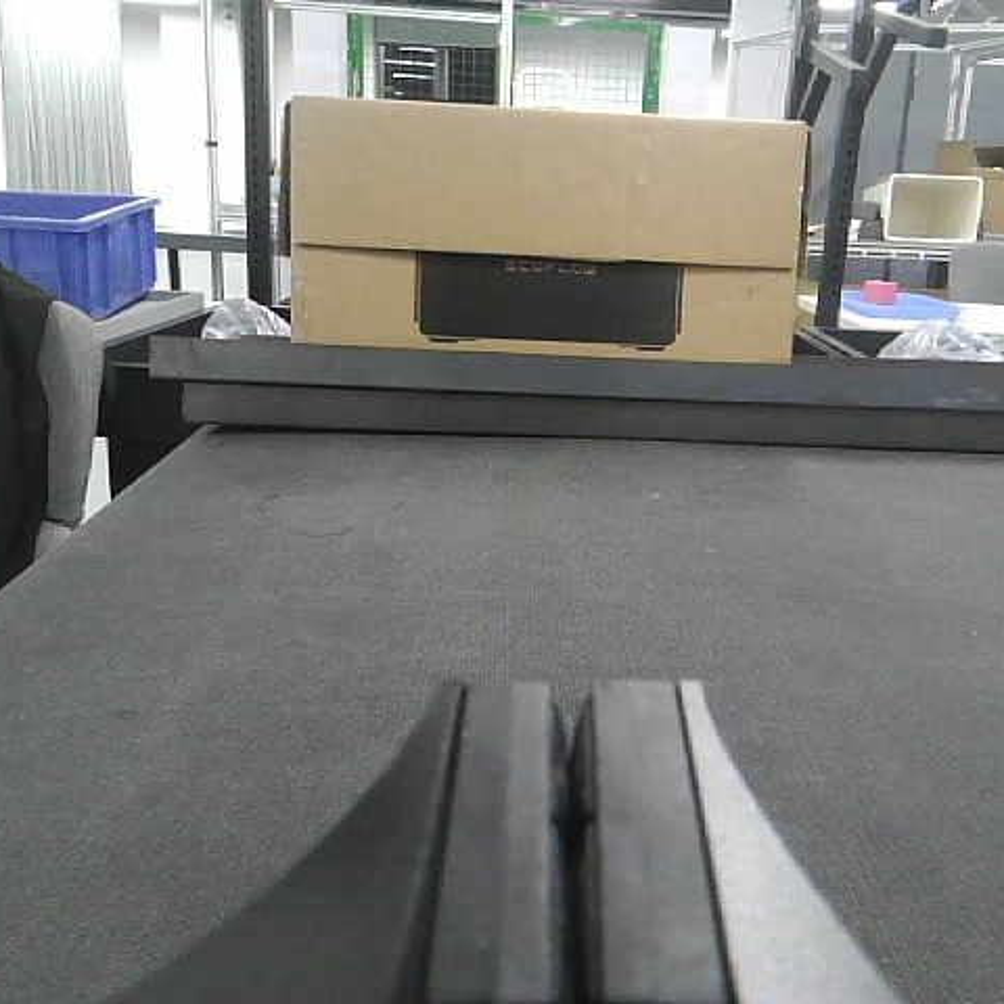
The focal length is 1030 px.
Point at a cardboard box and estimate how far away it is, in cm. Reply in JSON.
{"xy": [544, 233], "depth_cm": 93.6}
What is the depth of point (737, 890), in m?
0.078
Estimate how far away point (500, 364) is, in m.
0.925
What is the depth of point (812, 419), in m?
0.963
